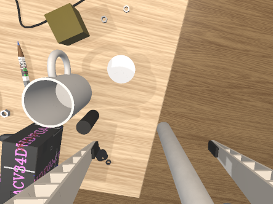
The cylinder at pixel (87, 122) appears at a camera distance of 0.272 m.
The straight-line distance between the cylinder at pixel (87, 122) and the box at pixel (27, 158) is 0.095 m.
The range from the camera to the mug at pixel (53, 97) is 0.314 m.
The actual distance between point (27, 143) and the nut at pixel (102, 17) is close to 0.226 m.
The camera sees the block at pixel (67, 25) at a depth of 0.268 m.
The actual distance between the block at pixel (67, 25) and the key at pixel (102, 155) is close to 0.237 m.
